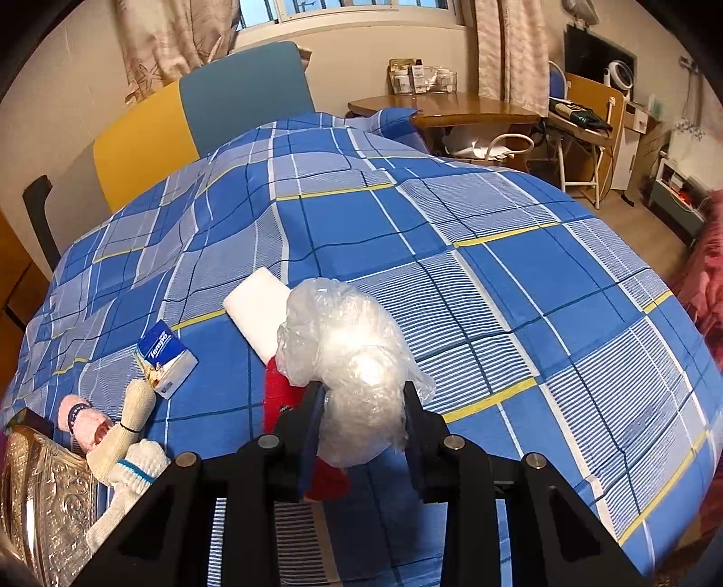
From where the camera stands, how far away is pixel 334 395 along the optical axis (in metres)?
0.103

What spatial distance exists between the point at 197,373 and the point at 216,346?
3.3cm

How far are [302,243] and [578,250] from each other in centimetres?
32.1

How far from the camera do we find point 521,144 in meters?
0.656

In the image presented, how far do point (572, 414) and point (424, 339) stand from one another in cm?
13.1

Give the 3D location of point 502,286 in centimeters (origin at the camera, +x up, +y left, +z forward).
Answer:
(2.7, -12.9, 22.8)

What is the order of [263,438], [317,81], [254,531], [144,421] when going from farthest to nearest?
[317,81], [144,421], [263,438], [254,531]

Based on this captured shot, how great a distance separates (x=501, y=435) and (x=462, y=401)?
0.037m

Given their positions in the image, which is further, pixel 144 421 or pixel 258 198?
pixel 258 198

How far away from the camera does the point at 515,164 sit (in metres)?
0.731

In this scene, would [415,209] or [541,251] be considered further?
[415,209]

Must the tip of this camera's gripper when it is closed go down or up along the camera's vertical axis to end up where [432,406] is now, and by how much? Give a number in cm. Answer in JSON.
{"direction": "down", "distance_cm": 2.4}

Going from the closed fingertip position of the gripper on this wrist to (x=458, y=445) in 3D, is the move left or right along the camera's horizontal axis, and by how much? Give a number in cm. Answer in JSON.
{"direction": "right", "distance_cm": 2.9}

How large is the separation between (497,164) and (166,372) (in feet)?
3.052

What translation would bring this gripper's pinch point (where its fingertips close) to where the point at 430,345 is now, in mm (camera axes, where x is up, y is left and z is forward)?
(15, -53, 75)

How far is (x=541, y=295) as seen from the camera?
21.4 cm

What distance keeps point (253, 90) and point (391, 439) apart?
0.910m

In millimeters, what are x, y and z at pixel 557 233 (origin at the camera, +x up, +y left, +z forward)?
(100, -240, 263)

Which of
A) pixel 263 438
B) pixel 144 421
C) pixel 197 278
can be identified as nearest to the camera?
pixel 263 438

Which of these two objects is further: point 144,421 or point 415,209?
point 415,209

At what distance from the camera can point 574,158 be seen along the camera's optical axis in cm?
105.9

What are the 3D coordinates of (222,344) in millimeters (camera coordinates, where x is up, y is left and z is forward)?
(-27, 129, 240)

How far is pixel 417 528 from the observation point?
12.6 cm

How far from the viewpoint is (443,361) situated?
19.5 cm

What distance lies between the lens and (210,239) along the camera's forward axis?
1.216 ft

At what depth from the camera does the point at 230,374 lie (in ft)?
0.716

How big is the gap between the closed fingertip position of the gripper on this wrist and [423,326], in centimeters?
10.4
